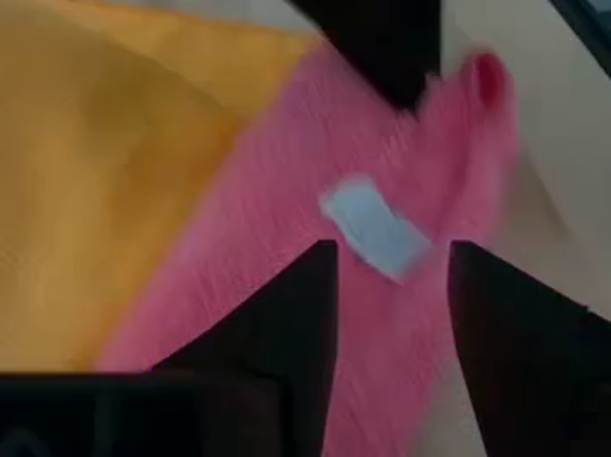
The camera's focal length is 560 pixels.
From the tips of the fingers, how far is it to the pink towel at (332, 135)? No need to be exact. The fingertips are 9 cm from the pink towel at (332, 135).
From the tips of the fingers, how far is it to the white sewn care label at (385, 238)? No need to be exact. The fingertips are 7 cm from the white sewn care label at (385, 238).
